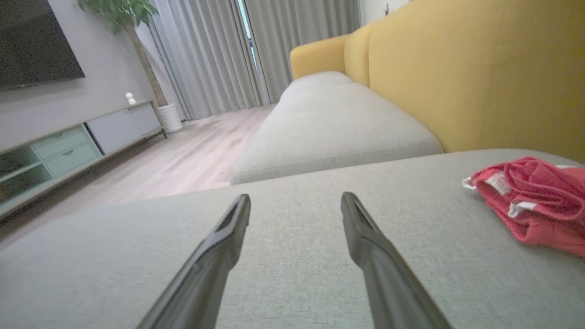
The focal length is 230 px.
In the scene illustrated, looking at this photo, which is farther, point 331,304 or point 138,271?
point 138,271

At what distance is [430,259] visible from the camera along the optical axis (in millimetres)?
199

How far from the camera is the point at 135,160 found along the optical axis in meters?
2.245

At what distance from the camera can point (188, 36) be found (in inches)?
125.82

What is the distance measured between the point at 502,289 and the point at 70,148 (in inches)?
99.76

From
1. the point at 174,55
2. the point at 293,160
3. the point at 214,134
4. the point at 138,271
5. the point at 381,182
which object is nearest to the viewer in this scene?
the point at 138,271

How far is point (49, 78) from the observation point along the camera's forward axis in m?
1.846

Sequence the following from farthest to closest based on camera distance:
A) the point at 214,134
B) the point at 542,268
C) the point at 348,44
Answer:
the point at 214,134
the point at 348,44
the point at 542,268

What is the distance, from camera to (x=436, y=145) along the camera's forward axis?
538 millimetres

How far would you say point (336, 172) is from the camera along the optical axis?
1.311ft

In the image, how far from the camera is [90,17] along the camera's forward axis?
232.8 centimetres

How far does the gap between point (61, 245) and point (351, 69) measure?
6.810 feet

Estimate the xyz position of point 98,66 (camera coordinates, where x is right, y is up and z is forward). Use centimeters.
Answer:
(-214.6, 128.7, 239.5)

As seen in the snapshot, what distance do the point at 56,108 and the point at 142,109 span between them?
726 mm

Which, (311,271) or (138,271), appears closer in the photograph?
(311,271)

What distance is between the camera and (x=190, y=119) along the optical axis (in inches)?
149.03

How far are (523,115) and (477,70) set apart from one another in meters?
0.124

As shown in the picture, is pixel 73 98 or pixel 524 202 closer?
pixel 524 202

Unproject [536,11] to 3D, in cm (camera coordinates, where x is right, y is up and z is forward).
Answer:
(40.3, 28.3, 33.8)

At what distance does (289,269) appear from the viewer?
0.713ft

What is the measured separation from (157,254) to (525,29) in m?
0.667

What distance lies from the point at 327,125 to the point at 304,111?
9.56 inches

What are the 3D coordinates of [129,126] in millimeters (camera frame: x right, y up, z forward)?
(-1694, 587, 2303)
